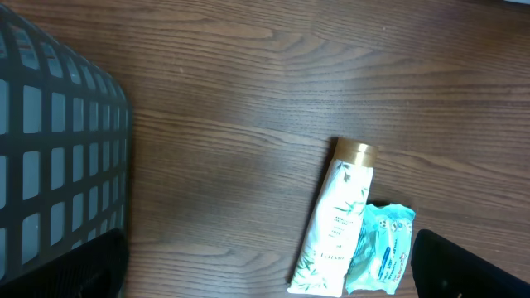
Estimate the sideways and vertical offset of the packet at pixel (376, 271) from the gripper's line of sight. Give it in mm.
Right: 137 mm, then down: 209 mm
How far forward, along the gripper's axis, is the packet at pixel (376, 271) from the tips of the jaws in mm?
160 mm
